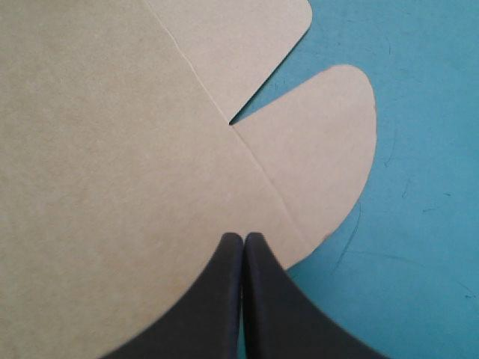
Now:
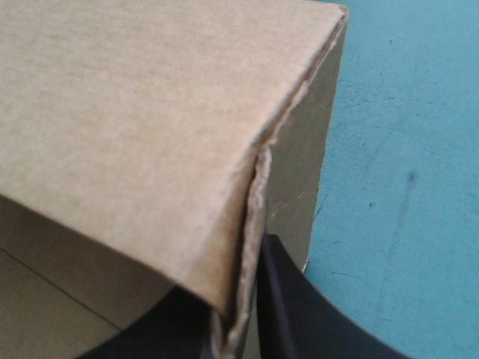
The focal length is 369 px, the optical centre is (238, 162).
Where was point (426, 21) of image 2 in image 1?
out of view
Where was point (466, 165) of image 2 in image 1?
out of view
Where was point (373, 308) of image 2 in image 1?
[338, 14]
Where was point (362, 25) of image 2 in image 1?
out of view
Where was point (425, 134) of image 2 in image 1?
out of view
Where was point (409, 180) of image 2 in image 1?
out of view
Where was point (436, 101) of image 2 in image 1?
out of view
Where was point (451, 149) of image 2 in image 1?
out of view
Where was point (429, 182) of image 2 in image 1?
out of view
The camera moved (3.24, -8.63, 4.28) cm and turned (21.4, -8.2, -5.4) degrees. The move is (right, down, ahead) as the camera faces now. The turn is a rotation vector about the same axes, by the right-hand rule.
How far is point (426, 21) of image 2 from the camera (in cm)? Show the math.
Match in image 1: out of view, so can't triangulate
Depth ≈ 35.0 cm
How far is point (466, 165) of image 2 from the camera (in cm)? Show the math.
Match in image 1: out of view, so can't triangulate
Depth ≈ 27.0 cm
